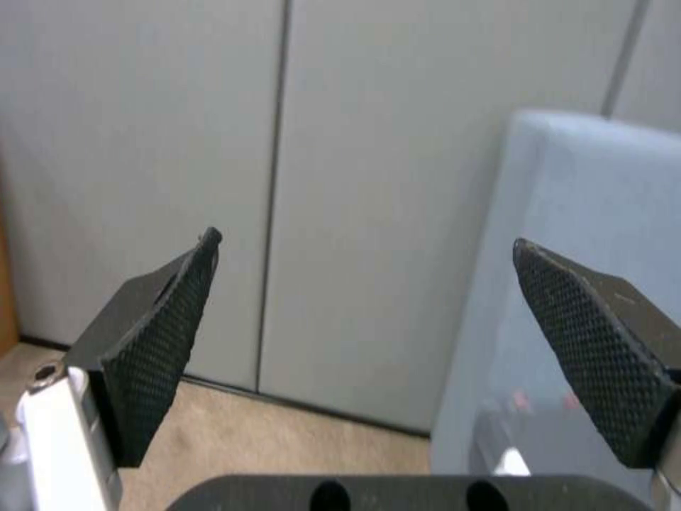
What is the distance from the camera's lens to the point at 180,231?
0.701m

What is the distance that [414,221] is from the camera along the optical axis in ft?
2.176

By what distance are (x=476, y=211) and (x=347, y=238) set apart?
0.247 meters

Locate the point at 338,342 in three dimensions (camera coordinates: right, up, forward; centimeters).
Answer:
(-0.9, -14.1, 75.2)

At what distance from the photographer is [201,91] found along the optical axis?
623mm

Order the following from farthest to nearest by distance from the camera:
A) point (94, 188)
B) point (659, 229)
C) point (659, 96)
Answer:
point (94, 188) → point (659, 96) → point (659, 229)

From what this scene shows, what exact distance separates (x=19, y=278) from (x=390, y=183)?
822 mm

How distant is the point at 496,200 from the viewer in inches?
23.39

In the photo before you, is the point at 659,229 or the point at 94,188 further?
the point at 94,188

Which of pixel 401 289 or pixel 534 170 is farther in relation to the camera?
pixel 401 289

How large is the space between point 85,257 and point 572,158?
89.9cm

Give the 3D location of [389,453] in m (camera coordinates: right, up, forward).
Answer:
(0.103, -0.330, 0.767)

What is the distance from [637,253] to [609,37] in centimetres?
28.5

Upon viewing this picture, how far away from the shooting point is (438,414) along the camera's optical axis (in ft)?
2.590

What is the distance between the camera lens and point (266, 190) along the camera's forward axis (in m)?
0.667

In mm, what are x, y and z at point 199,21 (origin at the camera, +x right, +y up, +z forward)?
(-247, 304, 591)

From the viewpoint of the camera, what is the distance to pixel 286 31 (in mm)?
587

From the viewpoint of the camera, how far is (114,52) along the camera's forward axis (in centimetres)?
61.2

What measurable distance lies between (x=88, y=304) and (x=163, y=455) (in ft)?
1.067

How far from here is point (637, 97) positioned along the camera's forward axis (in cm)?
57.3

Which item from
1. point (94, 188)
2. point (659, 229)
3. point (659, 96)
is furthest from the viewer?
point (94, 188)

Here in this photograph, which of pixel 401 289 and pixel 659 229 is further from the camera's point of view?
pixel 401 289

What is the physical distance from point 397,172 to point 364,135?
0.080 meters
